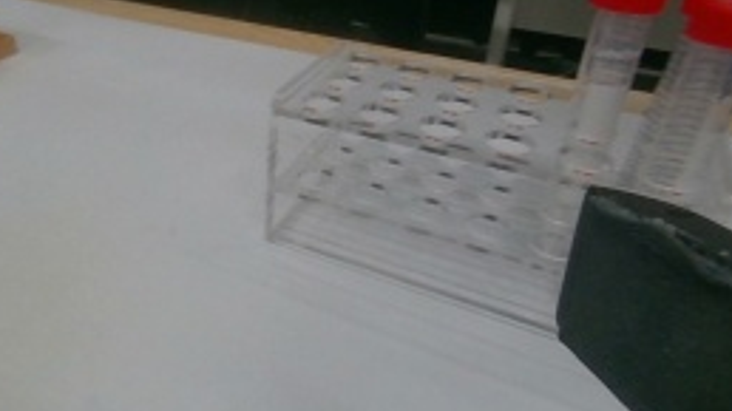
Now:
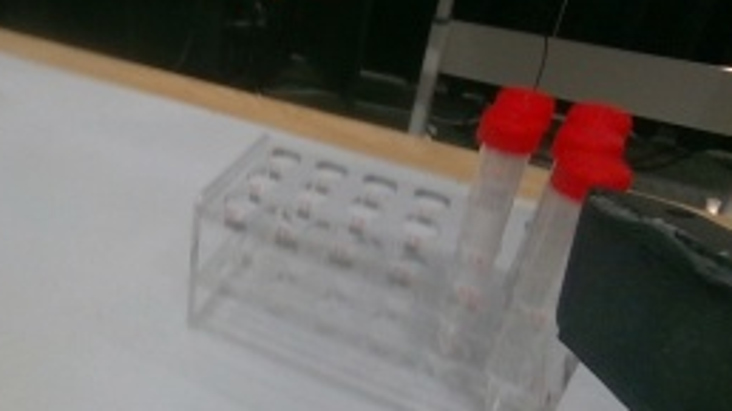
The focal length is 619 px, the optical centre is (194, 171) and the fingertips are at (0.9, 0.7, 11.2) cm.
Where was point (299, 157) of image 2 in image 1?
[378, 63]
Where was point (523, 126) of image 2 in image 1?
out of view
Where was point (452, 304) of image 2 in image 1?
[564, 188]
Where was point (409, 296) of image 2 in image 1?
[513, 183]
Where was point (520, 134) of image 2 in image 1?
out of view
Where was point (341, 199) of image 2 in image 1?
[429, 96]
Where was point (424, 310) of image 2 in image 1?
[530, 200]
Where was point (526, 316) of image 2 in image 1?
[655, 192]
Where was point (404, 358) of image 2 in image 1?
[507, 257]
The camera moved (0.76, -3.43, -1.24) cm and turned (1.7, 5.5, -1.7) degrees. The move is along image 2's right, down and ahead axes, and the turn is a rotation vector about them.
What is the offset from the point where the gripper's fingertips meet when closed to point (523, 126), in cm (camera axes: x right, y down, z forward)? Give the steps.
In image 1: out of view, so can't triangulate
Depth by eye ≈ 22.0 cm
Right of the camera = (x − centre x) × depth ÷ focal length = (523 − 194) × 22.0 ÷ 619 = 11.7 cm
Down from the camera = (y − centre y) × depth ÷ focal length = (126 − 171) × 22.0 ÷ 619 = -1.6 cm
From the fingertips = (right, down, depth) − fingertips = (11.7, -1.6, 22.0) − (0.9, 0.7, 11.2) = (10.8, -2.3, 10.8) cm
Would closing now pinch that exact spot? no
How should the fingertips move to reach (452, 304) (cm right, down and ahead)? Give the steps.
In image 1: (564, 188)
Lens distortion: small
Corrected for the turn = (564, 188) rotated by (-1.7, -5.5, 1.7) degrees = (487, 215)
Parallax in y = 215 − 304 = -89 px
Pixels from centre = 215 − 171 = 44 px
Depth = (focal length × move down − pixels from centre × move ahead) ÷ parallax = (619 × (-3.43) − 44 × (-1.24)) ÷ (-89) = (-2123.17 − (-54.56)) ÷ (-89) = -2068.61 ÷ (-89) = 23.2 cm
Right of the camera = (x − centre x) × depth ÷ focal length = (452 − 194) × 23.2 ÷ 619 = 9.7 cm
Down from the camera = (y − centre y) × depth ÷ focal length = (304 − 171) × 23.2 ÷ 619 = 5.0 cm
From the fingertips = (right, down, depth) − fingertips = (9.7, 5.0, 23.2) − (0.9, 0.7, 11.2) = (8.8, 4.3, 12.0) cm
Would closing now pinch that exact spot? no
